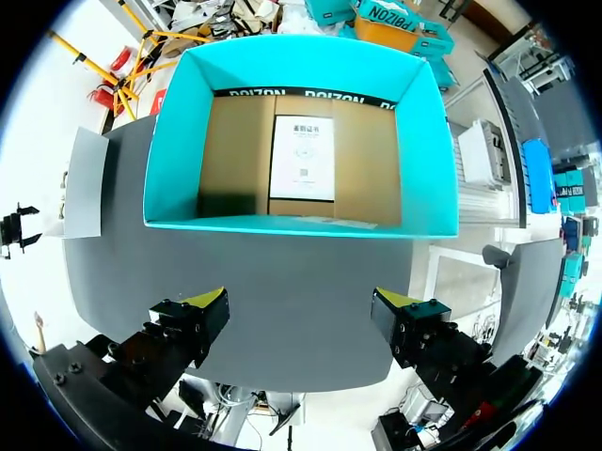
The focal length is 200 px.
between the spot at column 262, row 217 and the spot at column 457, row 129 which is further from camera
Tell me briefly.

The spot at column 457, row 129 is deeper.

How far apart, point to point, are the spot at column 355, row 85 and the spot at column 457, row 129, in mm? Roughly is fine. Tell me briefly.

Around 413 millimetres.

what depth is the spot at column 355, row 85 at
[mm] Roughly is fine. Tell me briefly.

That's 292 millimetres.

